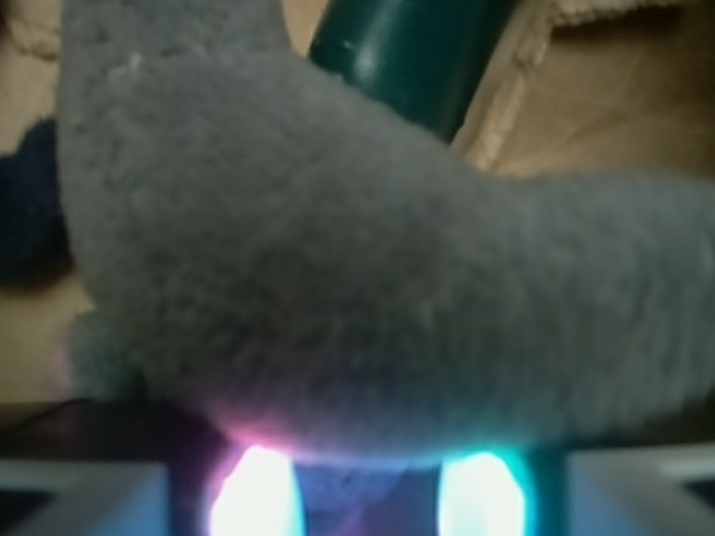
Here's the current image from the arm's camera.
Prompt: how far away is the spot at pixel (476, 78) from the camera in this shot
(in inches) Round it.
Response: It's 3 inches away.

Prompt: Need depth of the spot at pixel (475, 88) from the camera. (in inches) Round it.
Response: The camera is 3 inches from the spot at pixel (475, 88).

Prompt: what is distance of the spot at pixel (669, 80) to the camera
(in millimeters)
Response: That's 74 millimeters.

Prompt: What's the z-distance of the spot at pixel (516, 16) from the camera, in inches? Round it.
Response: It's 3 inches away.

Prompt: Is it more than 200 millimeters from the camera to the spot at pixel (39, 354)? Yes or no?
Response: No.

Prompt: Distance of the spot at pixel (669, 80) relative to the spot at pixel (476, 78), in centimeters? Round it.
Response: Around 3 centimeters.

